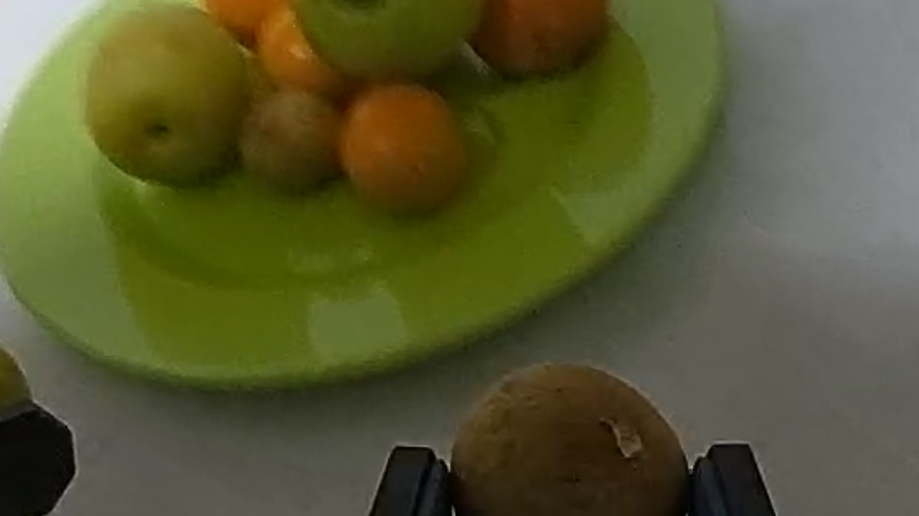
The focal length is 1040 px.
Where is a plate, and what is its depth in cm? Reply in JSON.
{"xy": [623, 201], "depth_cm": 24.1}
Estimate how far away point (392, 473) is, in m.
0.113
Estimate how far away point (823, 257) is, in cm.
24.7
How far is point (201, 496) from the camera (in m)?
0.218
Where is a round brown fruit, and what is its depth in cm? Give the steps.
Position in the image: (572, 499)
Endpoints: (451, 478), (690, 478)
Size in pixels = 690 − 451 = 239 px
Real size ≈ 2.7 cm
Distance from the camera = focal length × real size / size in pixels = 1040 × 2.7 / 239 = 11.7 cm
